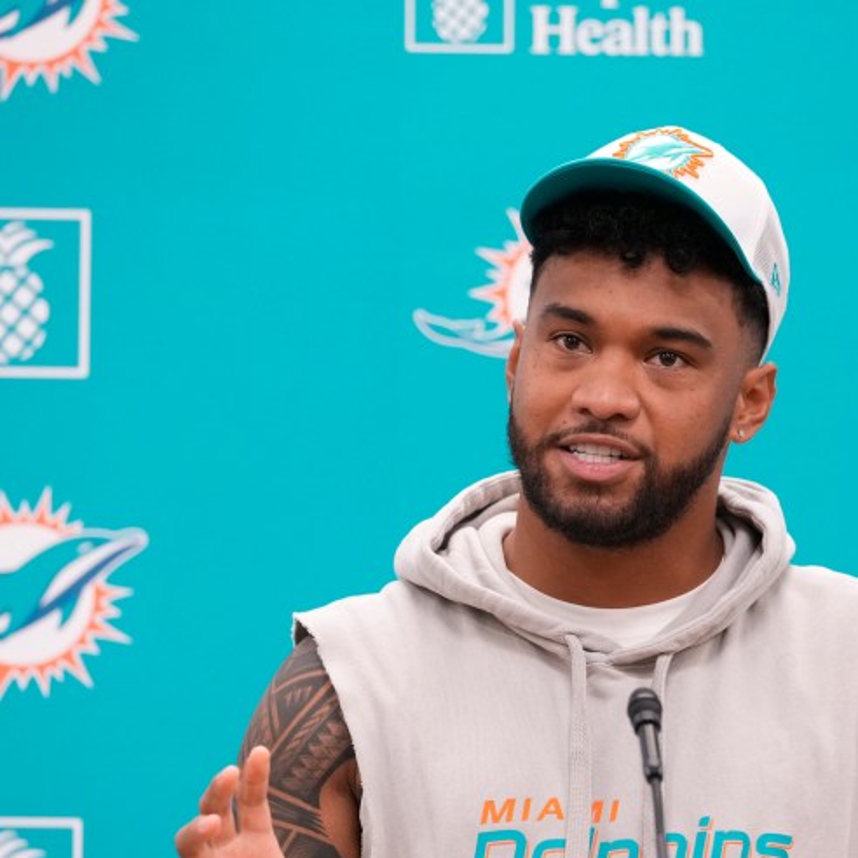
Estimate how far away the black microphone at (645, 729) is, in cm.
315.1
